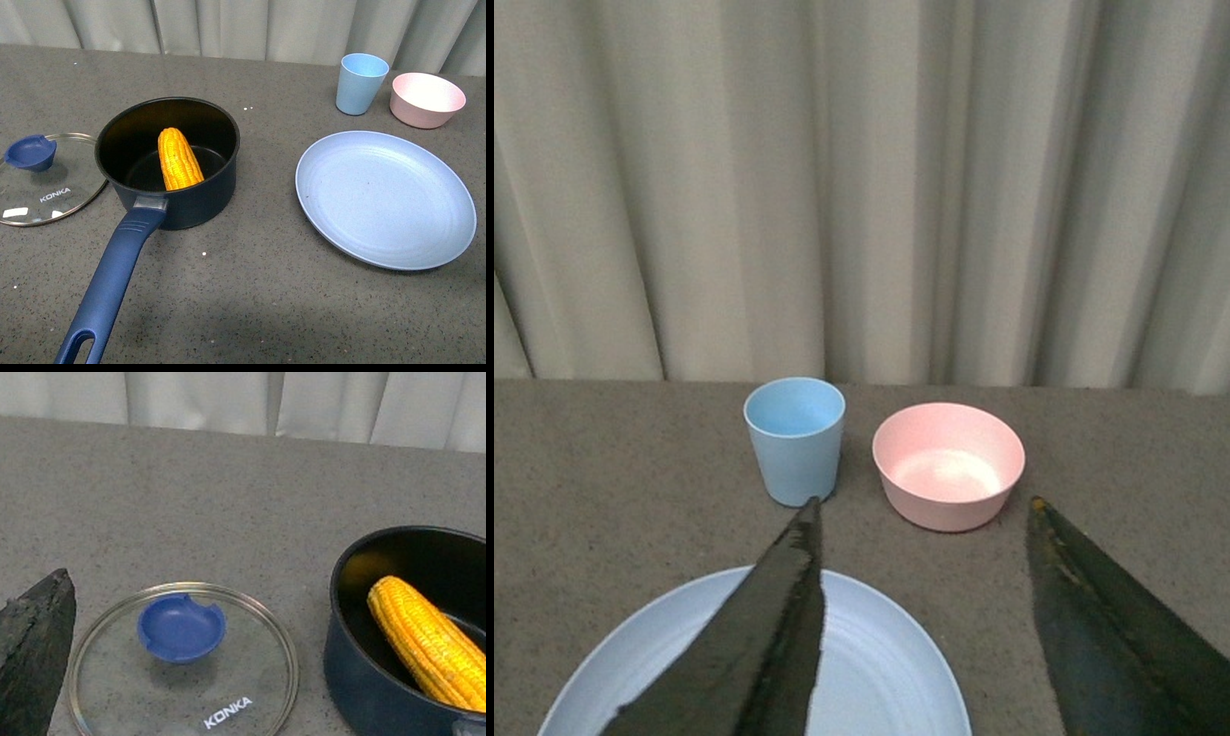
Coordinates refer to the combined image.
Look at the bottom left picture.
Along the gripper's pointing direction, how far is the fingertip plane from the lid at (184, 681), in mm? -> 201 millimetres
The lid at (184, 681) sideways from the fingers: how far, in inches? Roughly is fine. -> Left: 2 inches
